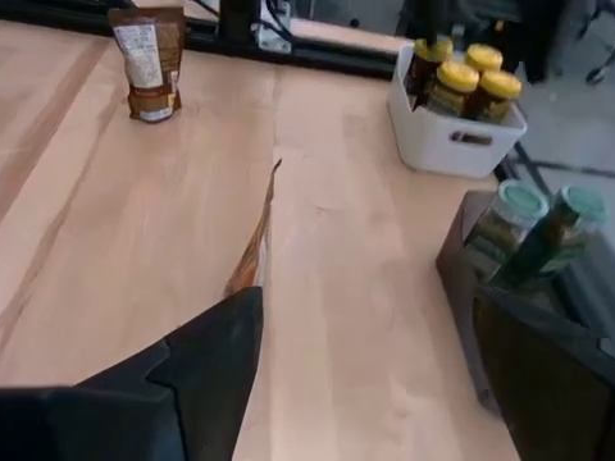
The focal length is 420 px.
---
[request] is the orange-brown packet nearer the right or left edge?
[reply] left
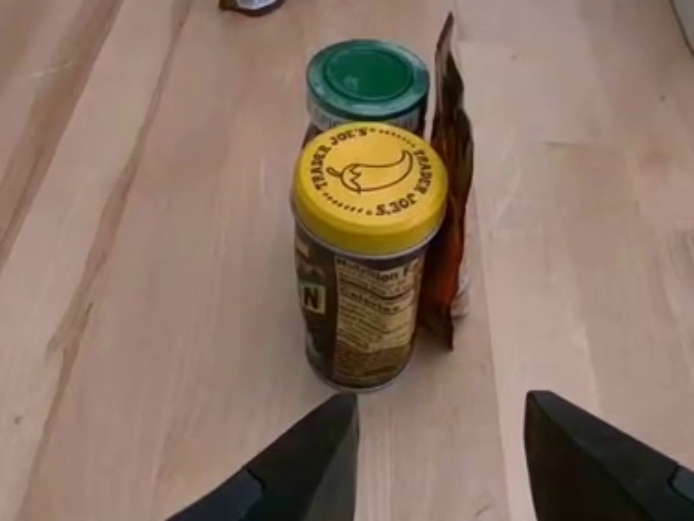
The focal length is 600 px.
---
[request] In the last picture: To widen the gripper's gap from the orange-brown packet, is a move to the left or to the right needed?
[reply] left
